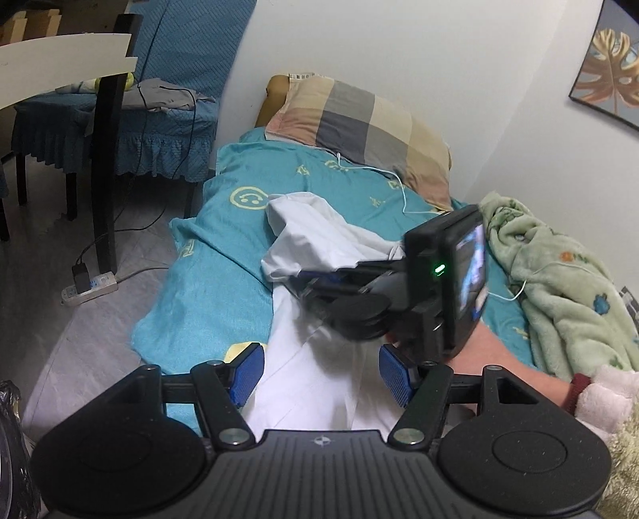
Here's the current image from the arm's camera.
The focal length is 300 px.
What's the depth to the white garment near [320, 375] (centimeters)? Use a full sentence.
The camera is separated from the white garment near [320, 375] by 27.3 cm.

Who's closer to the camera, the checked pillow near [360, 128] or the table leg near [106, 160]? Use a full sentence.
Of the checked pillow near [360, 128] and the table leg near [106, 160], the camera is closer to the table leg.

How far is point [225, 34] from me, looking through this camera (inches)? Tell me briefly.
Measured from the camera, point [225, 34] is 33.0 in away.

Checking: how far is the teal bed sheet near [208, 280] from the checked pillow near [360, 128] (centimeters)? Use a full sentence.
The vector from the teal bed sheet near [208, 280] to the checked pillow near [360, 128] has a length of 83.1 cm.

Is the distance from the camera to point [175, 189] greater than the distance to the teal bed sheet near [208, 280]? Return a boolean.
true

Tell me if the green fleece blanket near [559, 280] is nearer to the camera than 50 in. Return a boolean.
true

